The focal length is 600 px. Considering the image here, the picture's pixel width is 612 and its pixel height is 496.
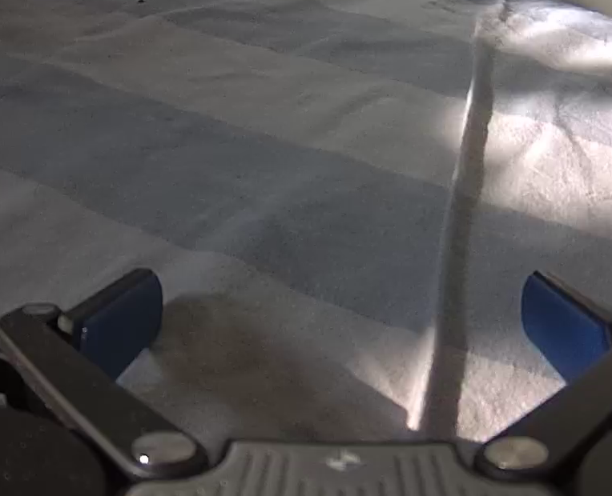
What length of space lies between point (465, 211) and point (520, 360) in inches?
2.33

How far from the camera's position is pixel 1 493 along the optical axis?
57mm

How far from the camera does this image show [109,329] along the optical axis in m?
0.110

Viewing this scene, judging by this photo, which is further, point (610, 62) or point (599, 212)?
point (610, 62)

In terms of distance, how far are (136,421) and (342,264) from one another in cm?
11.2

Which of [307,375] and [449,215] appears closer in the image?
[307,375]

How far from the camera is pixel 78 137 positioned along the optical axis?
0.698 ft

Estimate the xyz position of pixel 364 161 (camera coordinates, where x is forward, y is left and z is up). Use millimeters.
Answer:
(210, -21, 31)

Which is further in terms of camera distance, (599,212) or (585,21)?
(585,21)

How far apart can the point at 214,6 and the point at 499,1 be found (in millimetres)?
172

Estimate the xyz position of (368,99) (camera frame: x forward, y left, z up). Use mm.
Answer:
(238, -26, 60)

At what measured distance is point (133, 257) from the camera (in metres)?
0.175

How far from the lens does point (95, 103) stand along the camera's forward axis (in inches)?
8.98

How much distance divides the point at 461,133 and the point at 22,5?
0.807 ft

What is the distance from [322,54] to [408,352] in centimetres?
15.9

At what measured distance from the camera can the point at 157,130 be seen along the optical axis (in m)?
0.217

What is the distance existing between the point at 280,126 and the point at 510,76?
4.60 inches

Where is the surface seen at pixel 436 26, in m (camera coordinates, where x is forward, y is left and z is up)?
(0.294, -0.069, 0.116)

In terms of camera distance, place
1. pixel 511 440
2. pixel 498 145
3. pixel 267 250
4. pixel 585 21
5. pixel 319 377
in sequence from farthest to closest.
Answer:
pixel 585 21 > pixel 498 145 > pixel 267 250 > pixel 319 377 > pixel 511 440

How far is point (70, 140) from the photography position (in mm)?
211

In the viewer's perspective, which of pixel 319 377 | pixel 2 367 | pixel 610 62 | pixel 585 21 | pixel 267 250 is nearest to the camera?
pixel 2 367

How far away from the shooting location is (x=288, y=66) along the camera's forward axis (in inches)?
10.04

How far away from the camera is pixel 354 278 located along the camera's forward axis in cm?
17.3
